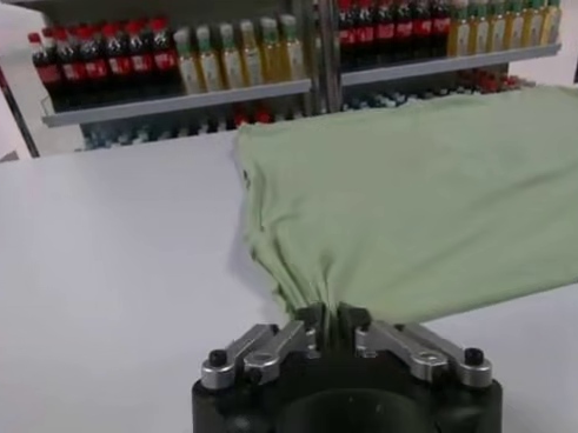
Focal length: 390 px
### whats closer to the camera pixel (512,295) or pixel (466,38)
pixel (512,295)

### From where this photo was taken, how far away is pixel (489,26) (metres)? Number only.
1.37

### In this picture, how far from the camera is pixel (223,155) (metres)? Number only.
0.53

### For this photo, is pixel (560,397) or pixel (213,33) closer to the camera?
pixel (560,397)

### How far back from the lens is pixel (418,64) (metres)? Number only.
1.37

